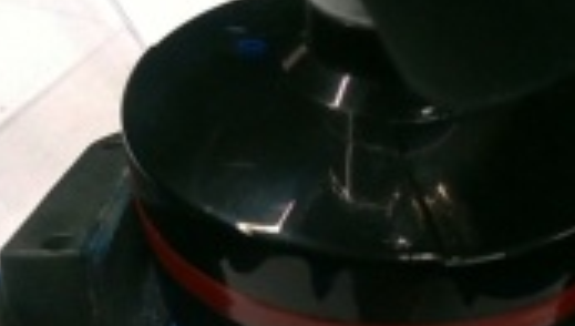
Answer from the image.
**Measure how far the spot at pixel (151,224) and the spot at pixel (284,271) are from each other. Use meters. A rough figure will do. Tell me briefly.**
Roughly 0.02m.

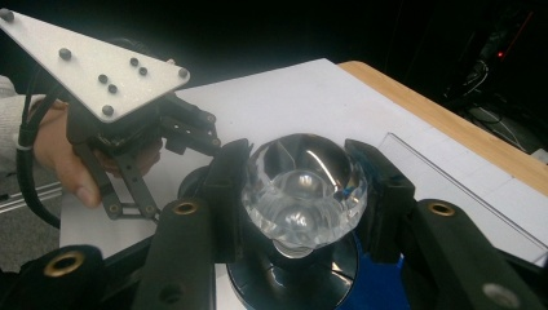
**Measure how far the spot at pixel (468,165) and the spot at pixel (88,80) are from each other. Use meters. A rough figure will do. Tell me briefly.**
Roughly 0.42m.

